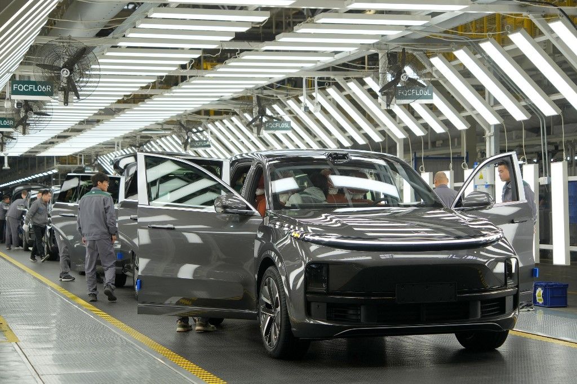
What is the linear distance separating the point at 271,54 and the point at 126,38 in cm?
350

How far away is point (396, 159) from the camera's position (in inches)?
310

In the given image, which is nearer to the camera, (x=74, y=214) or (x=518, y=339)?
(x=518, y=339)

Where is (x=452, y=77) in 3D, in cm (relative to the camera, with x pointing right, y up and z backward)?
(381, 264, -1997)

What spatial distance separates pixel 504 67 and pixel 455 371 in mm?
12744

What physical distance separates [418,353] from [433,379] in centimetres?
115

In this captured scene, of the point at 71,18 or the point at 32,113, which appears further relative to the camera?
the point at 32,113

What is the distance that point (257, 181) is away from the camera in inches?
303

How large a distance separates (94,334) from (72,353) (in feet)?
3.66

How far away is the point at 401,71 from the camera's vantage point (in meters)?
16.3

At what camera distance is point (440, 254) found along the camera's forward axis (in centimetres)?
612

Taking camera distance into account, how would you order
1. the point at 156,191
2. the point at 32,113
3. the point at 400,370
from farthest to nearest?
the point at 32,113
the point at 156,191
the point at 400,370

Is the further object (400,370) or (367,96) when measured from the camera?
(367,96)

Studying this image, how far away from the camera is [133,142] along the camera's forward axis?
44750mm

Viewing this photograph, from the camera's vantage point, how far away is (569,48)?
614 inches

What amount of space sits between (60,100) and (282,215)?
1213cm

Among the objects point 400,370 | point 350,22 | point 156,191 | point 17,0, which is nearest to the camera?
point 400,370

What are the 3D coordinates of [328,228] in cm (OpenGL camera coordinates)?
(29, -27, -625)

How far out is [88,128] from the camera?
34188 millimetres

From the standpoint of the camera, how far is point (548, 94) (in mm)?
18062

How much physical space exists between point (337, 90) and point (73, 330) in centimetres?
1811

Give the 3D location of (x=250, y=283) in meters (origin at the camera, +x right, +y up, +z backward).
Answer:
(-0.31, -0.75, -7.02)

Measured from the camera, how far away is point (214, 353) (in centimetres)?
716
